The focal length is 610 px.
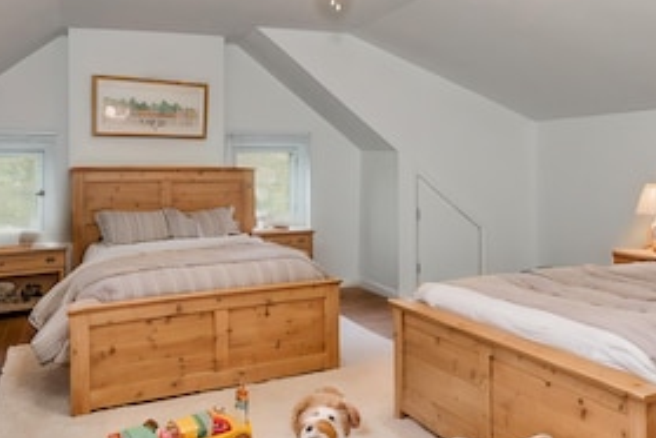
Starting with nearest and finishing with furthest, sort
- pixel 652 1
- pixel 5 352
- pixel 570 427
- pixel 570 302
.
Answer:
pixel 570 427 < pixel 570 302 < pixel 652 1 < pixel 5 352

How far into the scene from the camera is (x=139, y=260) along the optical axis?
12.0 feet

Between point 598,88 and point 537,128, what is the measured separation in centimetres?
130

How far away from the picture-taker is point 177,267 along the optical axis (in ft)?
11.4

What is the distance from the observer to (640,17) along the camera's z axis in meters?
3.68

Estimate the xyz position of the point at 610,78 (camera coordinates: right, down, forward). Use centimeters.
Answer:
(214, -107, 460)

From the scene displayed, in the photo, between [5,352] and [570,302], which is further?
[5,352]

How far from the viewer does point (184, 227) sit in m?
4.83

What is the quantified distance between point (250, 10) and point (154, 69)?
1.19 m

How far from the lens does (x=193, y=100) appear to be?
547cm

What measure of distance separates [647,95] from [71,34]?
4.63m

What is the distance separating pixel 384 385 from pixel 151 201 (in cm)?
279

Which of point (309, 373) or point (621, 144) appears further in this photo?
point (621, 144)

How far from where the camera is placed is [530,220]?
6194mm

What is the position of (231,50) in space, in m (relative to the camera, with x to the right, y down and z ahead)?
(-0.94, -1.65, 5.91)

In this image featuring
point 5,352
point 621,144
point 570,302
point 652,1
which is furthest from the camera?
point 621,144

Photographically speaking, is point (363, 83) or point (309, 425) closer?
point (309, 425)

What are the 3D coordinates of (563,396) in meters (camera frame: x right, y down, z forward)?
(0.81, 0.61, 2.13)

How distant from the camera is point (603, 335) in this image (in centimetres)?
211

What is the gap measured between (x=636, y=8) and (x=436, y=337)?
2.37 metres

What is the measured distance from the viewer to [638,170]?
4995 millimetres

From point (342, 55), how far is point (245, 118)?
118 cm

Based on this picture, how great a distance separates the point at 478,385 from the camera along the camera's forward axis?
2.53 metres
